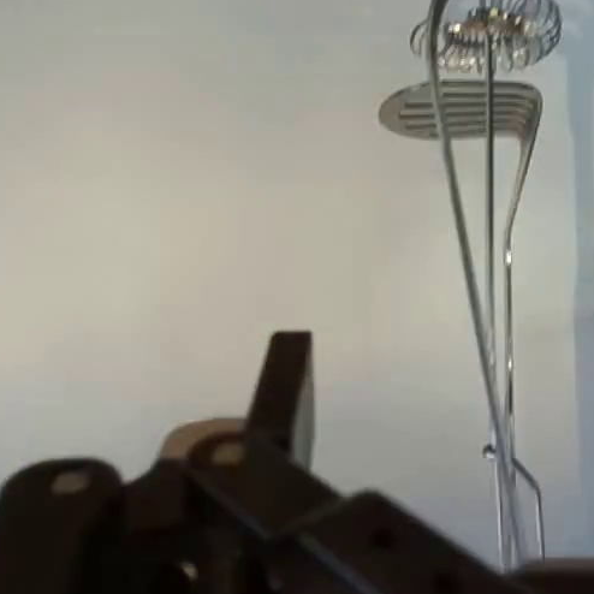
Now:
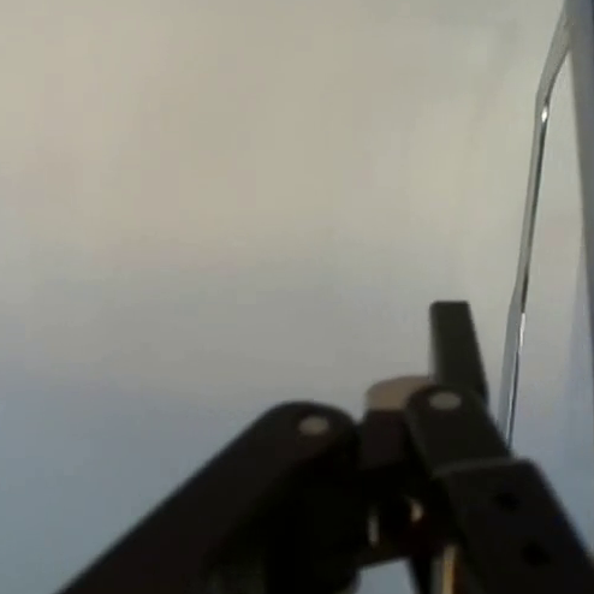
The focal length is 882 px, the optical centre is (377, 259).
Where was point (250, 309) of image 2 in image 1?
hidden
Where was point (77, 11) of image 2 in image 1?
[140, 208]
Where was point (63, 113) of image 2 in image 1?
[135, 291]
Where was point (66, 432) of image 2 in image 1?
hidden
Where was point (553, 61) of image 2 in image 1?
[529, 199]
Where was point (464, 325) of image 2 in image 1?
on the gripper
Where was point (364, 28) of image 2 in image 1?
[370, 192]
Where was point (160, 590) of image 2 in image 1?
on the gripper
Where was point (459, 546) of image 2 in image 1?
on the gripper
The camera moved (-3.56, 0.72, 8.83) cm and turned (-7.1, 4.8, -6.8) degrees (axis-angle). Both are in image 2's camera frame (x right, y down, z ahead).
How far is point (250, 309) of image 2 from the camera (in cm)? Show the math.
Same point in image 1: hidden, so can't triangulate
Estimated depth ~ 46.5 cm
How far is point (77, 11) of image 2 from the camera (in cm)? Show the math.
Same point in image 1: (140, 208)
Lens distortion: small
Without the rotation = (140, 208) rotated by (7.1, -4.8, 6.8) degrees = (69, 61)
Parallax in y = 61 - 11 = 50 px
Pixels from centre = 61 - 259 = -198 px
Depth = (focal length * move down - pixels from centre * move ahead) / parallax = (882 * 0.72 - (-198) * 8.83) / 50 = (635.04 - (-1748.34)) / 50 = 2383.38 / 50 = 47.7 cm
